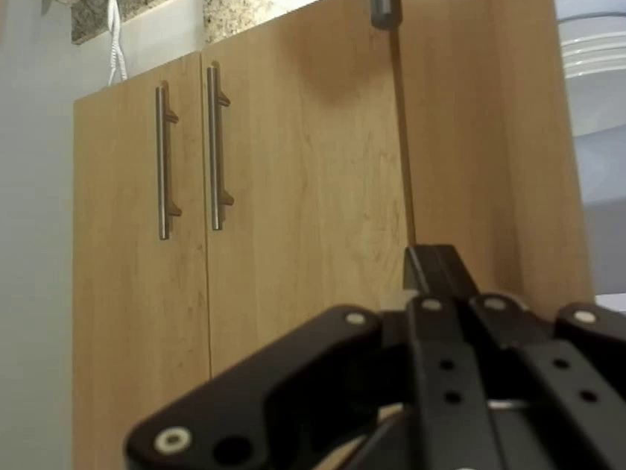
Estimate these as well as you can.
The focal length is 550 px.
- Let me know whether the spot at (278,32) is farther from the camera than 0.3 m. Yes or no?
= yes
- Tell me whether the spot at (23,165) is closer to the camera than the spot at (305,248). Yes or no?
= no
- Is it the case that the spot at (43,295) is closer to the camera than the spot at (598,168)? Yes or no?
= no
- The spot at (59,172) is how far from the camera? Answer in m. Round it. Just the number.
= 1.5
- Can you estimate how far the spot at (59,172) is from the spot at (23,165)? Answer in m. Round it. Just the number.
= 0.2
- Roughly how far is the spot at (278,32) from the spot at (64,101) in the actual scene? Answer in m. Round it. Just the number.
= 1.1
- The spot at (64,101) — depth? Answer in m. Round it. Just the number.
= 1.5
